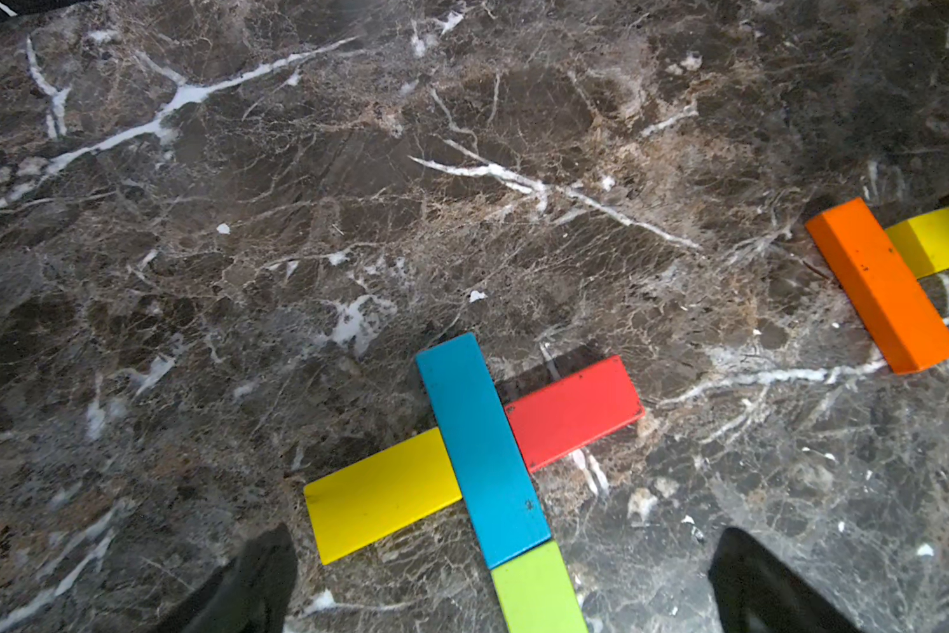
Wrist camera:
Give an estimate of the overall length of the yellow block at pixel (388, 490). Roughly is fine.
59 millimeters
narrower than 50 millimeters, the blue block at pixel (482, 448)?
Yes
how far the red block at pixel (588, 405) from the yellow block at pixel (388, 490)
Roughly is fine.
93 millimeters
